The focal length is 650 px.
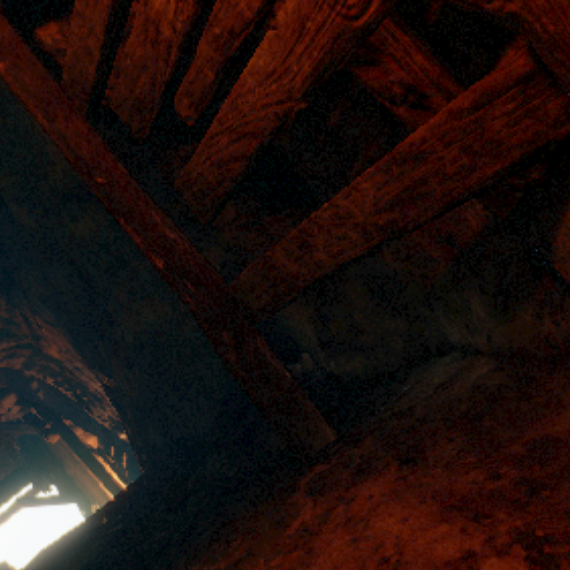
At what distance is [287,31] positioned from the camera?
6.36ft

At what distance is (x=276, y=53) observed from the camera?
2027 mm

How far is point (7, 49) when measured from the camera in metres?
3.24

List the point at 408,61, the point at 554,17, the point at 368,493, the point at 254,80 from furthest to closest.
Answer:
1. the point at 368,493
2. the point at 254,80
3. the point at 408,61
4. the point at 554,17

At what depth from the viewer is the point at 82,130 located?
129 inches

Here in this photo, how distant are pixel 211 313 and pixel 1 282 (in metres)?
6.35

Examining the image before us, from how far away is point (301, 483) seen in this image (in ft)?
9.49

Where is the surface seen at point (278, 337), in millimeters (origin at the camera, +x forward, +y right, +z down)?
(5166, -51, 408)

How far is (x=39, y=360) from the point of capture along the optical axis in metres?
10.1

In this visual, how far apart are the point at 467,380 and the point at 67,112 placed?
2.35m

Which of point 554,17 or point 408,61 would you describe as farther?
point 408,61

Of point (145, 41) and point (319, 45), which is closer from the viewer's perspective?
point (319, 45)

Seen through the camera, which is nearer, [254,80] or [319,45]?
[319,45]

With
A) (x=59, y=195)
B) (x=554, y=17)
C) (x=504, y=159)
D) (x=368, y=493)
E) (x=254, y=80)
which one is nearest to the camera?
(x=554, y=17)

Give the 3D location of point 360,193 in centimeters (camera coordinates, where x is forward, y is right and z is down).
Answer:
(212, 24, -30)

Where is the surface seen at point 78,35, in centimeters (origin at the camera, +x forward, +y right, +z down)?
(285, -92, -111)

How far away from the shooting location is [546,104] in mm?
1468

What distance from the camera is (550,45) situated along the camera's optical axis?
44.2 inches

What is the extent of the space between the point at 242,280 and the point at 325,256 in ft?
2.41

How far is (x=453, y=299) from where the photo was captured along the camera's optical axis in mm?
2979

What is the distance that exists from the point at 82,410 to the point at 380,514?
9257 millimetres

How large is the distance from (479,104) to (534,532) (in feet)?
3.80

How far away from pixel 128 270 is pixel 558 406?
437 cm
